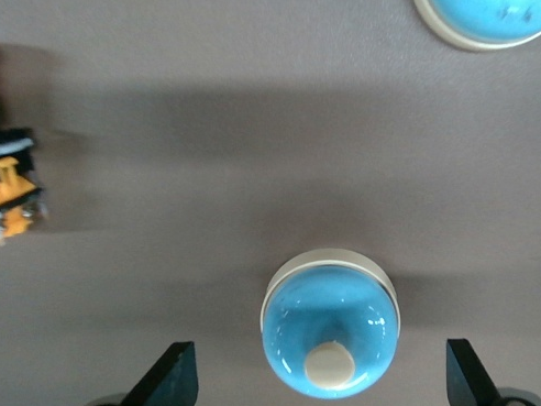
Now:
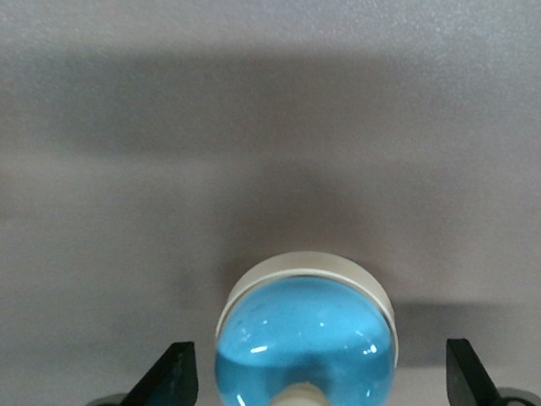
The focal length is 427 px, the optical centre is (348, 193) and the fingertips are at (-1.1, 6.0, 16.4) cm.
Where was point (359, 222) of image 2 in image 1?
[366, 225]
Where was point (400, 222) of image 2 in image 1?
[398, 224]
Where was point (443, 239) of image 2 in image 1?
[431, 235]
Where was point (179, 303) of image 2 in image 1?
[229, 288]
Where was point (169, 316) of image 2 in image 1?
[221, 299]
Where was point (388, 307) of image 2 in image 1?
[391, 290]
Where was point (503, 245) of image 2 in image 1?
[477, 239]
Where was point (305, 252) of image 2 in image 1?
[327, 248]
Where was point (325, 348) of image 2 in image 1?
[346, 317]
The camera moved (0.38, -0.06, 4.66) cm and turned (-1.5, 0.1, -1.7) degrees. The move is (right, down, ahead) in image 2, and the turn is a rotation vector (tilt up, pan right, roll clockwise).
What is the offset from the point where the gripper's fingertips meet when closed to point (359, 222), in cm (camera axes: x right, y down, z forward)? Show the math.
Same point in image 1: (366, 225)
Lens distortion: small
With the camera's turn undone = (366, 225) rotated by (1.5, -0.1, 1.7) degrees = (364, 214)
Parallax in y = 214 - 222 = -8 px, too small to triangulate
Depth by eye ~ 14.5 cm
Right of the camera = (x - centre x) * depth / focal length = (359 - 348) * 14.5 / 427 = 0.4 cm
Down from the camera = (y - centre y) * depth / focal length = (222 - 193) * 14.5 / 427 = 1.0 cm
Offset = (right, down, depth) - fingertips = (0.4, 1.0, 14.5) - (-1.1, 6.0, 16.4) = (1.5, -5.0, -1.9) cm
Between the fingers? no
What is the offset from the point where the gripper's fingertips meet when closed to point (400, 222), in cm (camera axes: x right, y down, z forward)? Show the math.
Same point in image 1: (398, 224)
Lens distortion: small
With the camera's turn undone = (398, 224) rotated by (1.5, -0.1, 1.7) degrees = (396, 214)
Parallax in y = 214 - 222 = -8 px, too small to triangulate
Depth by eye ~ 14.6 cm
Right of the camera = (x - centre x) * depth / focal length = (400 - 348) * 14.6 / 427 = 1.8 cm
Down from the camera = (y - centre y) * depth / focal length = (222 - 193) * 14.6 / 427 = 1.0 cm
Offset = (right, down, depth) - fingertips = (1.8, 1.0, 14.6) - (-1.1, 6.0, 16.4) = (2.9, -5.0, -1.8) cm
Between the fingers? no
